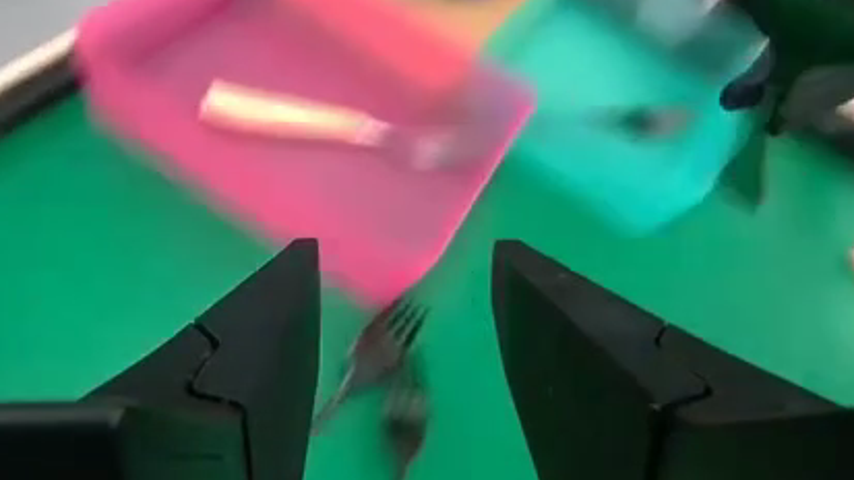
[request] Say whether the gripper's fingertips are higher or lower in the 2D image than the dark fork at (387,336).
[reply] Higher.
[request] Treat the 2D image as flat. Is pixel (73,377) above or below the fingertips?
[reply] Below.
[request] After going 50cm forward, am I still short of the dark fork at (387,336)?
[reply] No.
